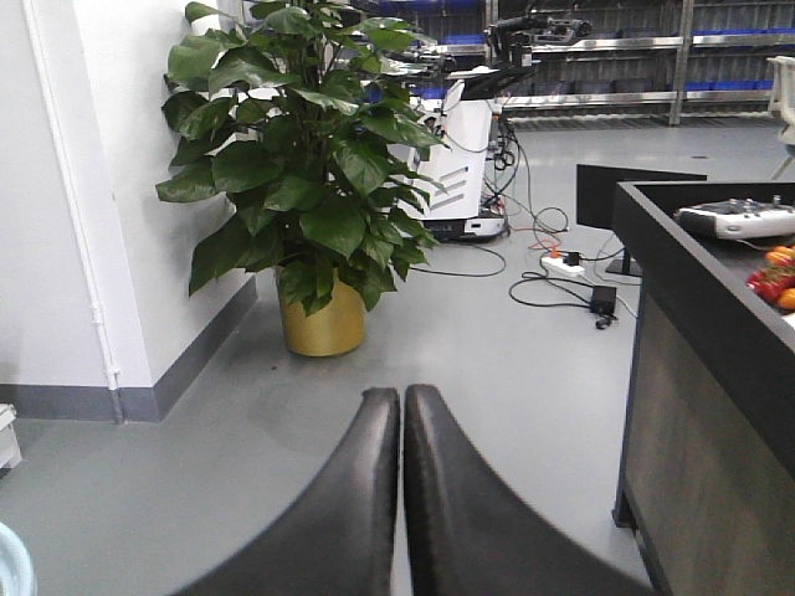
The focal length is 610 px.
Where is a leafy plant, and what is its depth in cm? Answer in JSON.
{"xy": [312, 163], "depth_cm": 183.1}
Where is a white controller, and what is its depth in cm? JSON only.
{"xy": [744, 220], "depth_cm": 98.1}
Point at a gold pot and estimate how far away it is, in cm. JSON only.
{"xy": [324, 320], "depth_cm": 201.4}
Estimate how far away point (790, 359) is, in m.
0.572
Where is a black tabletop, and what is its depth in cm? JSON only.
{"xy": [696, 248], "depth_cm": 84.6}
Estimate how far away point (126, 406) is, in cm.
178.2
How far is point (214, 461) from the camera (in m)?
1.598
